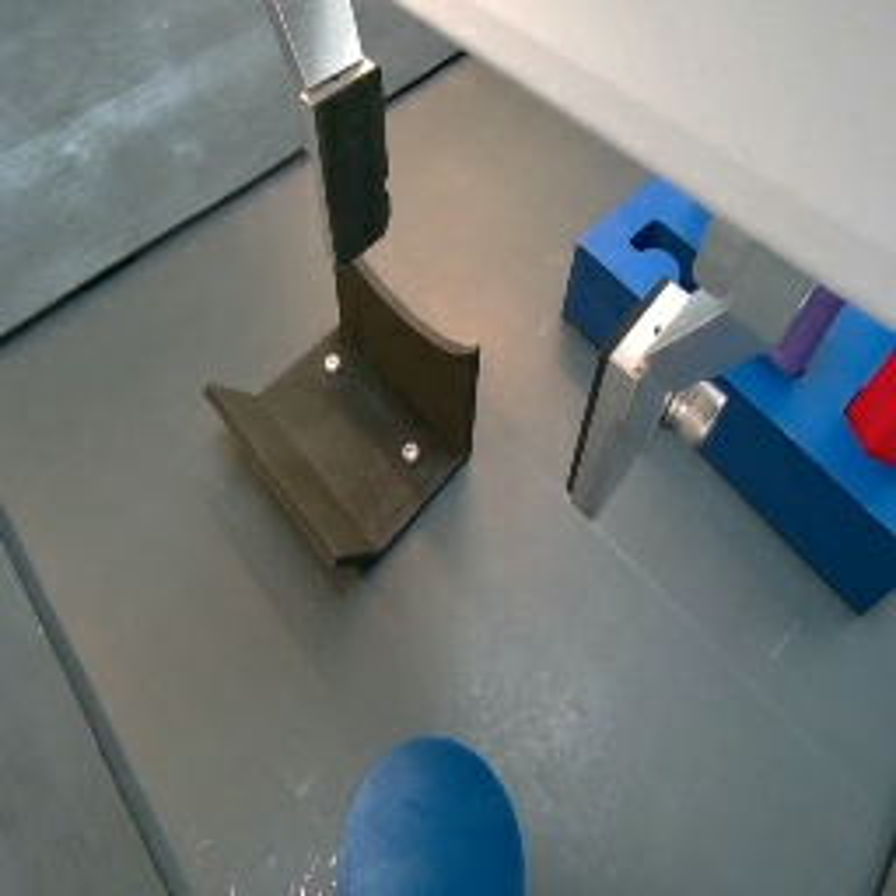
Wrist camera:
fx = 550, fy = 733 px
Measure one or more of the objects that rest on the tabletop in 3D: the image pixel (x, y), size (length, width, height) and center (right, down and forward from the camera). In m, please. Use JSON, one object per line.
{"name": "black plastic bracket", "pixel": [369, 425], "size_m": [0.119, 0.106, 0.061], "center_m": [-0.063, -0.016, 0.319]}

